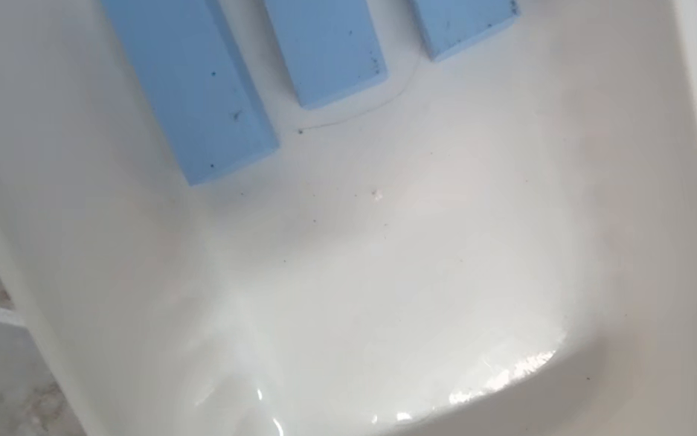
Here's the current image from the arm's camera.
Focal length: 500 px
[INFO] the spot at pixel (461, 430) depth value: 19 cm
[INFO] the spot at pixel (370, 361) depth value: 19 cm
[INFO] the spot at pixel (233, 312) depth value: 19 cm
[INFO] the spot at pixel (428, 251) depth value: 18 cm
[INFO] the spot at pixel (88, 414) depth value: 13 cm
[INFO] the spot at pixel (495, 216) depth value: 17 cm
